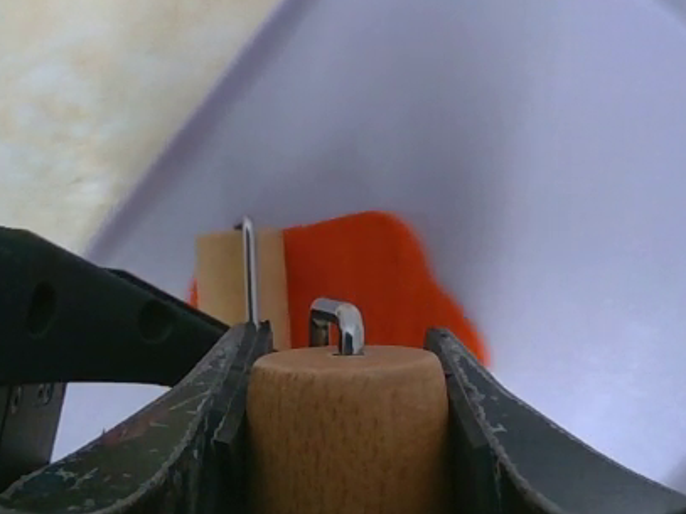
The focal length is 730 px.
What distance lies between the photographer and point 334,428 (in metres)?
0.099

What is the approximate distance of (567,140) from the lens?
0.252 m

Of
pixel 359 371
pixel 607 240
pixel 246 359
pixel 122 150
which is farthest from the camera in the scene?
pixel 122 150

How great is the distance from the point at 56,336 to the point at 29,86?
0.211 meters

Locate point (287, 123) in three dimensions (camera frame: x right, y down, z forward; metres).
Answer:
(-0.020, -0.049, 0.271)

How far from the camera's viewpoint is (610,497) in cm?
6.9

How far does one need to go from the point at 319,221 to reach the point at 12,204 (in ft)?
0.422

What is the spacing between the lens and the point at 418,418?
0.101 metres

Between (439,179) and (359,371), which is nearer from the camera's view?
(359,371)

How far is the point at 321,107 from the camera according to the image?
268 millimetres

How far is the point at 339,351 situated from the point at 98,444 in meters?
0.042

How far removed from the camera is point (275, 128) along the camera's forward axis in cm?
27.2

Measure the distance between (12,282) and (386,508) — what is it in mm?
61

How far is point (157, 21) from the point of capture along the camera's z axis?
0.918ft

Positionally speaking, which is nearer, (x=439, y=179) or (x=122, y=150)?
(x=439, y=179)

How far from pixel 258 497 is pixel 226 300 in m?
0.092

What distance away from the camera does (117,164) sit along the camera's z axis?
28.8cm

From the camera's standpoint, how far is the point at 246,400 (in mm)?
108

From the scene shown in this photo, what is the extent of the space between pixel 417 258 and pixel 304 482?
0.557 feet

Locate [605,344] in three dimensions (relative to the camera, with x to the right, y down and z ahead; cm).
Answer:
(9.3, 3.1, 25.4)

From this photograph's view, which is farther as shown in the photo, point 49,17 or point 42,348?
point 49,17

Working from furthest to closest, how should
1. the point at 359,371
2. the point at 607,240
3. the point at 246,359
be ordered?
the point at 607,240, the point at 246,359, the point at 359,371

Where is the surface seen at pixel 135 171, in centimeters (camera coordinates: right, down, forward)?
(-8.0, -3.4, 28.6)
